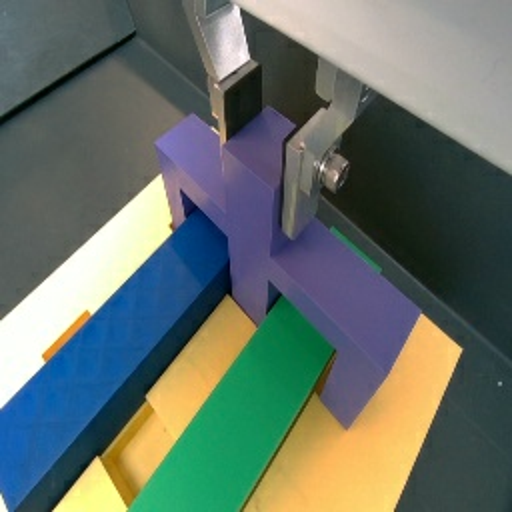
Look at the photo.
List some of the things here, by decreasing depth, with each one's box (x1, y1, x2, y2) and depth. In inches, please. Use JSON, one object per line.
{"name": "yellow wooden board", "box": [0, 176, 170, 408], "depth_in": 8.4}
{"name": "yellow wooden board", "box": [146, 296, 256, 440], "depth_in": 7.4}
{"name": "yellow wooden board", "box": [246, 316, 460, 512], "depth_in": 6.7}
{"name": "blue rectangular block", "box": [0, 212, 230, 510], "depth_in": 6.1}
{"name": "green rectangular block", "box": [130, 298, 334, 512], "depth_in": 5.7}

